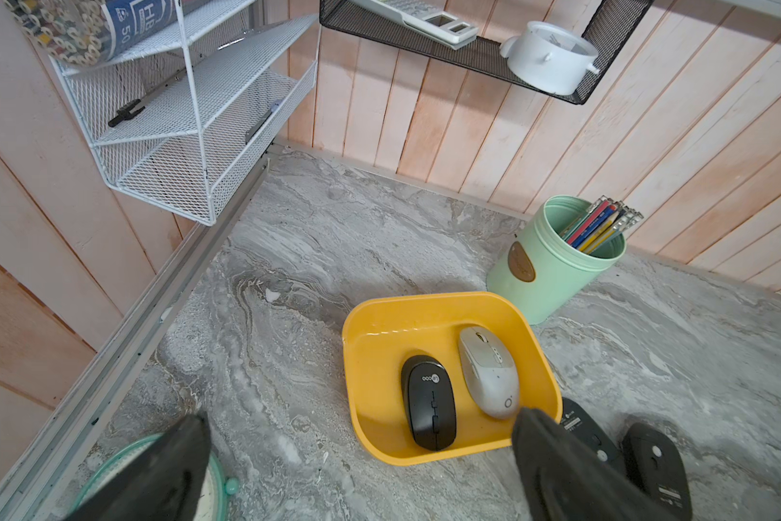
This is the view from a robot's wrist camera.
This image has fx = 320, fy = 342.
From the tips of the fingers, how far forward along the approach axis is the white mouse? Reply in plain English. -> 21.1 cm in the pointing direction.
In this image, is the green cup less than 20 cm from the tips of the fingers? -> No
